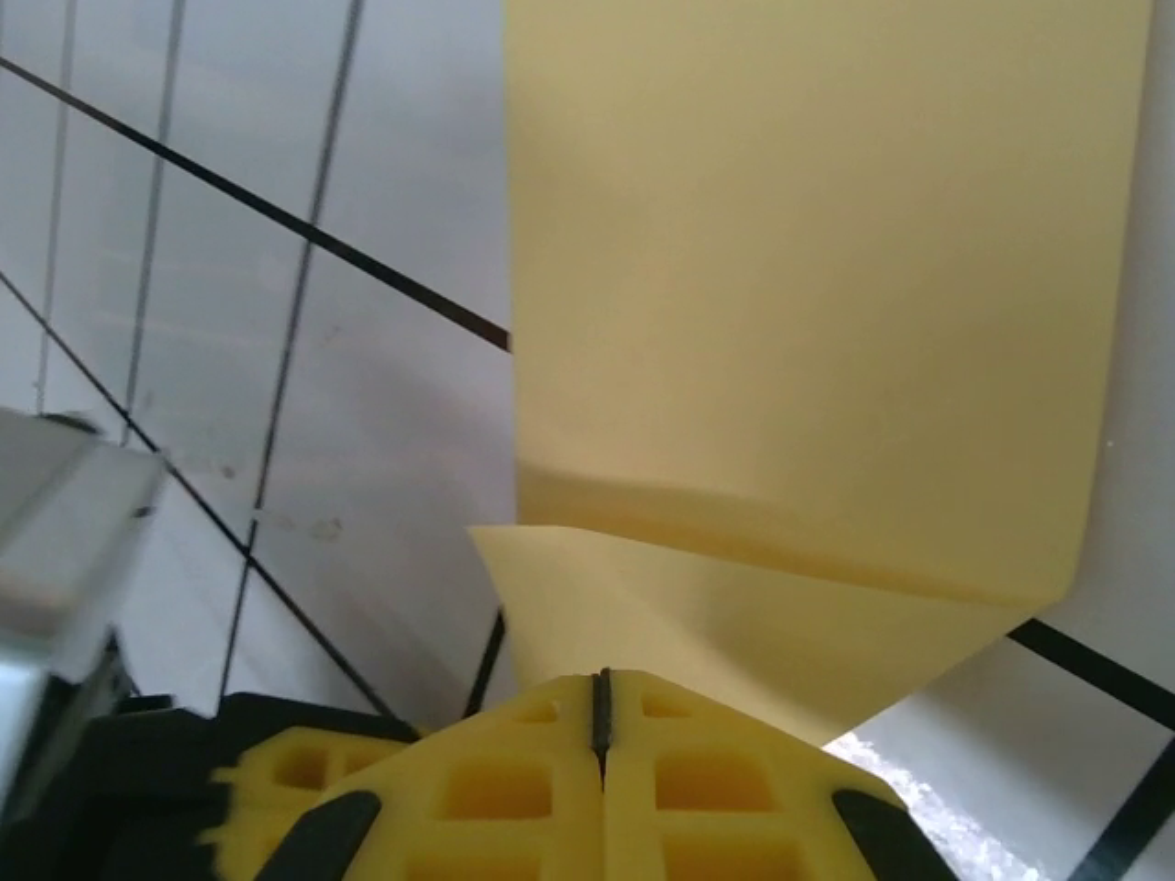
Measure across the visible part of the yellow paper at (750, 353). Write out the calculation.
Real size ≈ 9.7 cm
Edges: (514, 342), (1106, 372)
Size in the image = √((1106 − 514)² + (372 − 342)²) = 593 px
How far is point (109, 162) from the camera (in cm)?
27.2
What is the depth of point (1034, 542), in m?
0.09
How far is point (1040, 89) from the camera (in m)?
0.09
